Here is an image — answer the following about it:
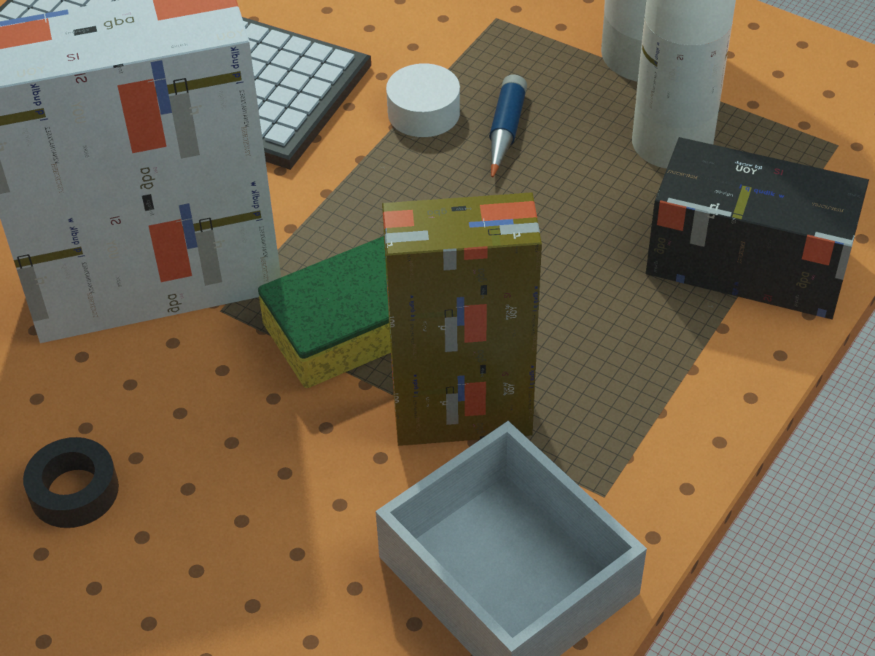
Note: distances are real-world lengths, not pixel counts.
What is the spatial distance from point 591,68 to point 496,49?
0.078 m

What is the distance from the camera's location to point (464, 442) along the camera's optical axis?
0.993 meters

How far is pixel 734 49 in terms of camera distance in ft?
4.069

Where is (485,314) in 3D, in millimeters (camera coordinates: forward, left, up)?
(903, -28, 8)

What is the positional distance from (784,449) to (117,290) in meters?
1.321

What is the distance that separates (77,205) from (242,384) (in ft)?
0.516

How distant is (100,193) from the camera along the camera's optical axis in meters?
0.969

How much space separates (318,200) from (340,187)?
21 mm

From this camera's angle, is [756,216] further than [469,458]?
Yes

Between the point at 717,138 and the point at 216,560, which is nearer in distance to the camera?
the point at 216,560

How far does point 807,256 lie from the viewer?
1019 millimetres

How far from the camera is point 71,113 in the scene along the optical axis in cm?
91.8

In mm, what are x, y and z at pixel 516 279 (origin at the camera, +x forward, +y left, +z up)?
(882, -44, 27)

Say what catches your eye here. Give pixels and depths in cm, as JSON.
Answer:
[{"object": "tray", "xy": [510, 549], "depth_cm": 93.6}, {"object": "box", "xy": [462, 315], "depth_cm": 90.2}]

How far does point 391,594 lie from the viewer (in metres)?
0.921

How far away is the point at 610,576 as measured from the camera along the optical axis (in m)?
0.871

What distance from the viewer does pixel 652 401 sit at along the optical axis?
39.83 inches

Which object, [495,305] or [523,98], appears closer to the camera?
[495,305]
